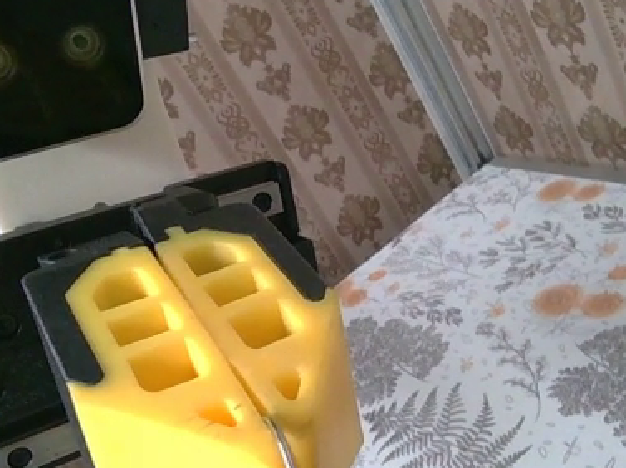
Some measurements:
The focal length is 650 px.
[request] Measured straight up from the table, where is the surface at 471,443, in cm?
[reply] About 0.0 centimeters
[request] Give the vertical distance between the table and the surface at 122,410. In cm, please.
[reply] About 31.1 centimeters
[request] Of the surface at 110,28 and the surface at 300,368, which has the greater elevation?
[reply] The surface at 110,28
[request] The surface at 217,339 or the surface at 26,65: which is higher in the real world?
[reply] The surface at 26,65
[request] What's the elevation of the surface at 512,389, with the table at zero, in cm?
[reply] About 0.0 centimeters
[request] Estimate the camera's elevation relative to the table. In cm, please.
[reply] About 35.5 centimeters
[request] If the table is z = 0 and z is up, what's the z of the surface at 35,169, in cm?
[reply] About 34.2 centimeters
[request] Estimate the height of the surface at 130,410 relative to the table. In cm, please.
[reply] About 31.0 centimeters
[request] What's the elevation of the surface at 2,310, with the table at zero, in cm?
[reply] About 32.3 centimeters
